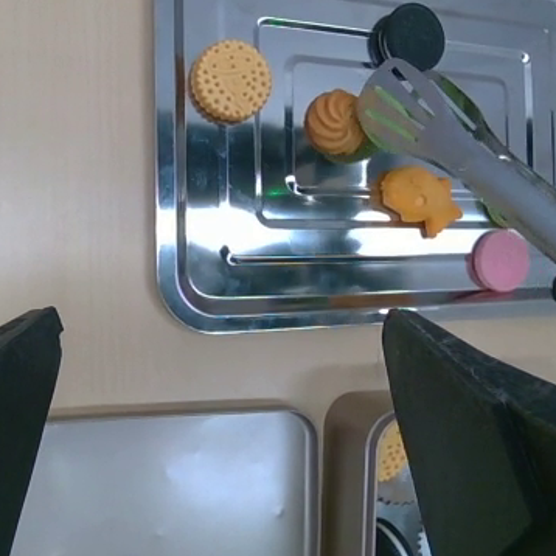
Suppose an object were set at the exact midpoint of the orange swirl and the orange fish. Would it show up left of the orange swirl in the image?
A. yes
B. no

B. no

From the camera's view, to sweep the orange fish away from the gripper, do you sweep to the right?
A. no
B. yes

B. yes

